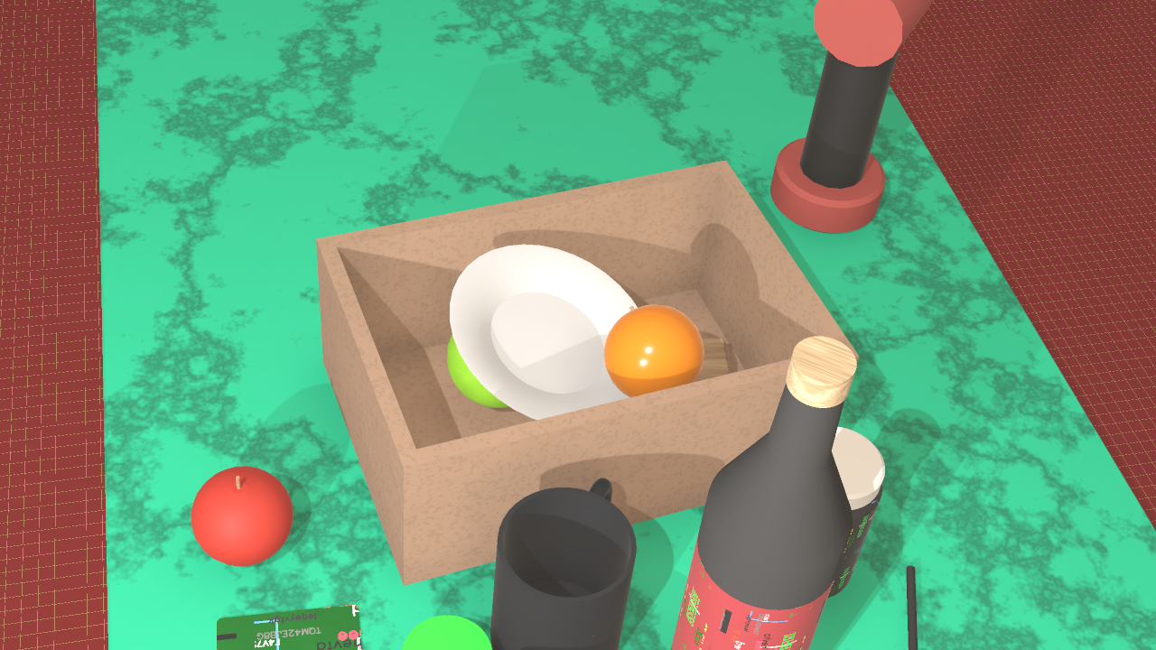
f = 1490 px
Input: How far away does the plate @ 537,328 sit from the point where this was shot?
Output: 39.0 in
Input: Relative to the camera, is the spot at pixel 209,115 nearer than the mug @ 565,563? Return a boolean.
Output: false
Input: Please report the distance between the lens and the bottle @ 775,520.
Output: 29.1 in
Input: Out of the spot at pixel 1068,338 and the spot at pixel 643,190, which is closer in?
Output: the spot at pixel 643,190
Input: Please report the distance between the lens and the spot at pixel 170,49.
Output: 51.4 in
Input: Find the depth of the spot at pixel 623,366.
Output: 36.9 in
Input: Tell me how far into the scene the spot at pixel 759,626 sits, measured from the camera.
Output: 31.0 in
